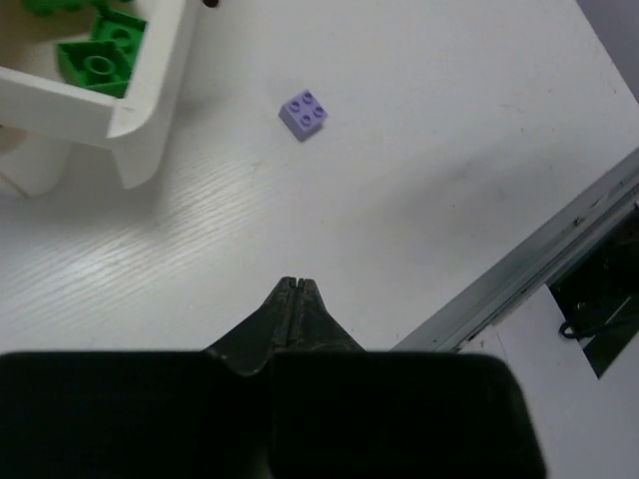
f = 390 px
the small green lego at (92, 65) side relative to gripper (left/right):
Left.
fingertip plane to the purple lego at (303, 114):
23.4 centimeters.
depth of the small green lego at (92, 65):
20.8 centimeters.
